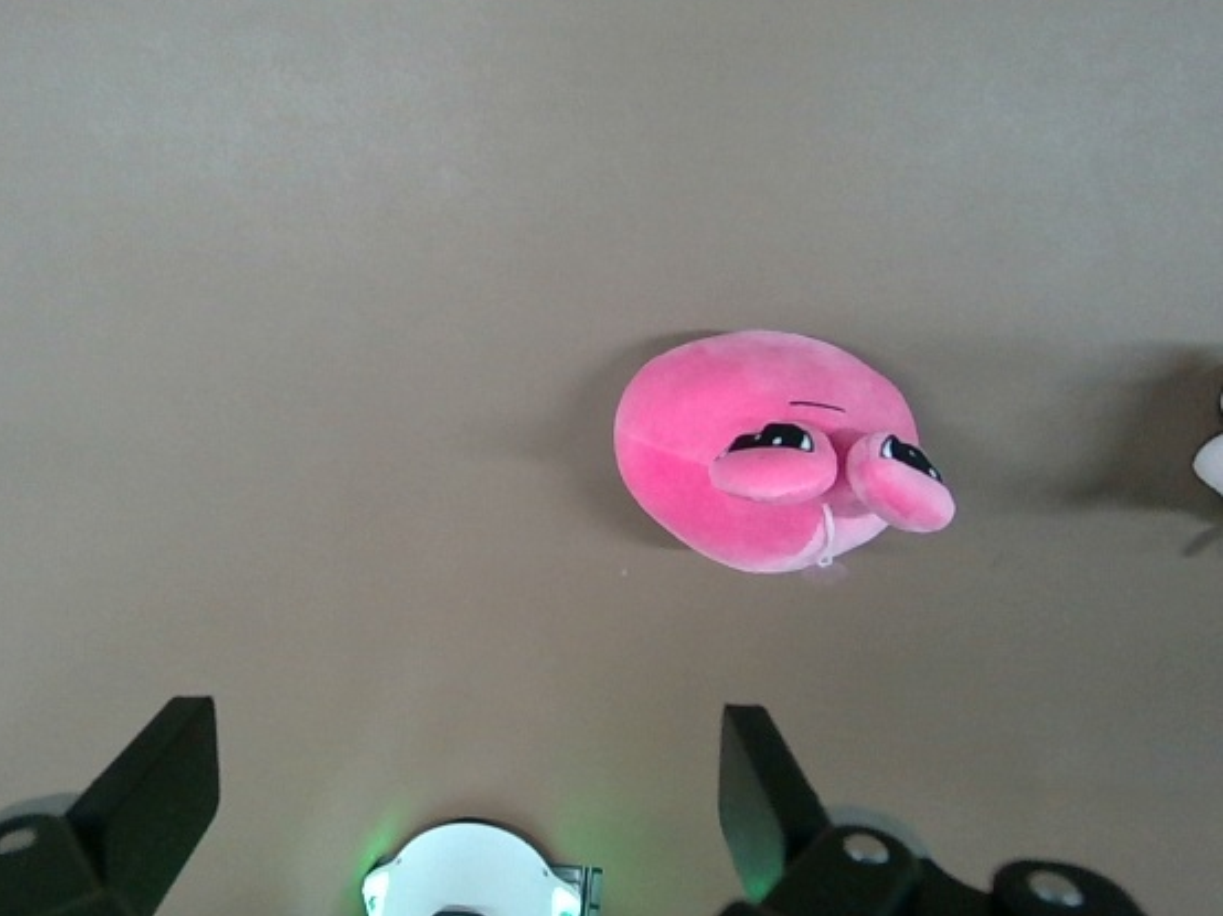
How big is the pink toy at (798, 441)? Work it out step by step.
Actual size ≈ 18.1 cm
Opposite edges: (632, 493), (908, 407)
Size in the image = √((908 − 632)² + (493 − 407)²) = 289 px
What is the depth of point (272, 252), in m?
0.619
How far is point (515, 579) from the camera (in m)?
0.671
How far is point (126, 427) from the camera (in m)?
0.662
